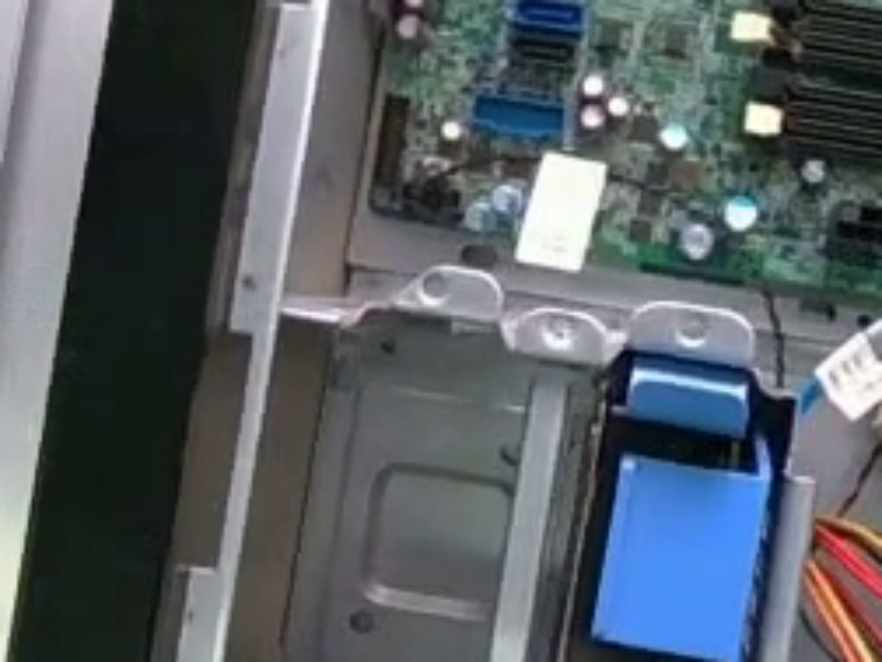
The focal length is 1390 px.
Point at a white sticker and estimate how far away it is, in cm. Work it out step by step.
Position in the image: (568, 187)
Opposite edges: (547, 267), (575, 158)
Size in pixels = √((575 − 547)² + (267 − 158)²) = 113 px
Physical size ≈ 2.3 cm
Distance from the camera = focal length × physical size ÷ size in pixels = 1390 × 2.3 ÷ 113 = 28.3 cm
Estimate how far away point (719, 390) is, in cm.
18.5
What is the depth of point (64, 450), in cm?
17.9
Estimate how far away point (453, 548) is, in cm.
34.7
